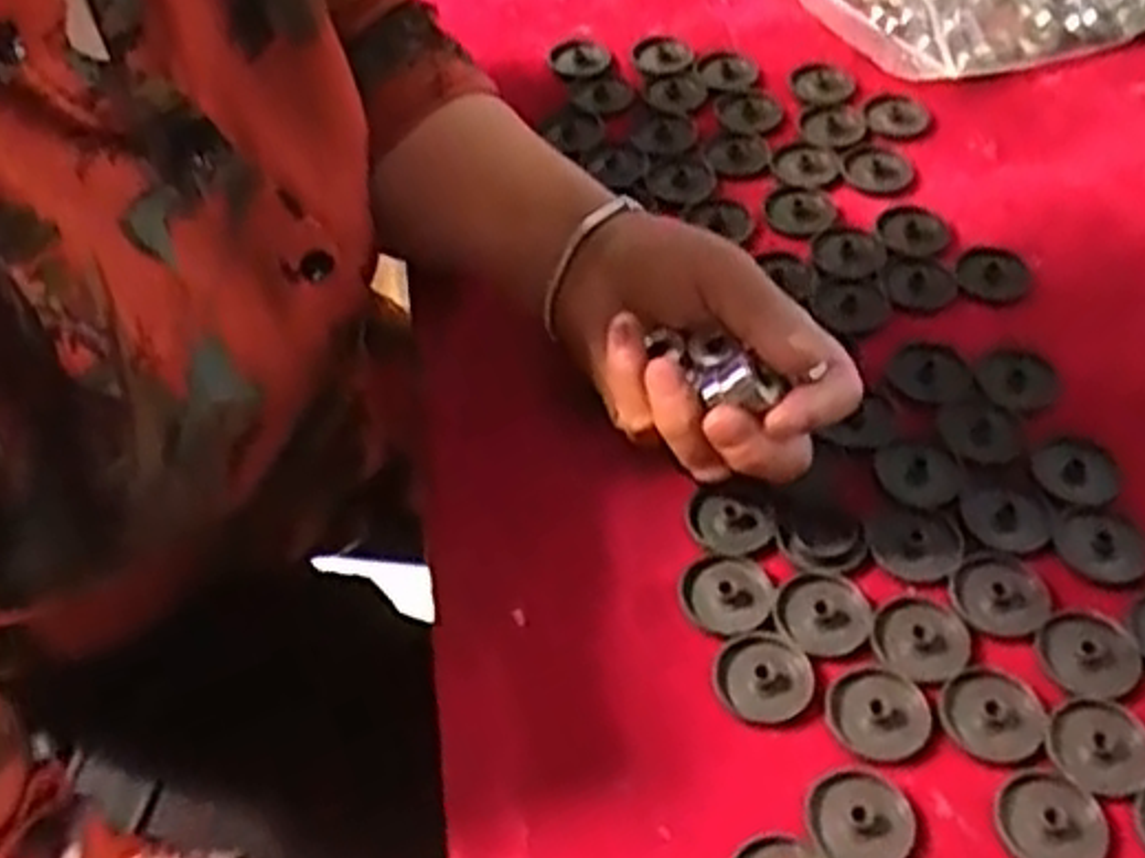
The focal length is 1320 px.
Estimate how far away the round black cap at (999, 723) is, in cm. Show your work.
Edges: (940, 716), (1048, 716)
Real size ≈ 3.5 cm
Apparent size = 1048 - 940 = 108 px
Depth = focal length * real size / apparent size = 1320 * 3.5 / 108 = 42.8 cm
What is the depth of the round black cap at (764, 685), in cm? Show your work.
Edges: (713, 679), (816, 679)
Real size ≈ 3.5 cm
Apparent size = 816 - 713 = 103 px
Depth = focal length * real size / apparent size = 1320 * 3.5 / 103 = 44.9 cm
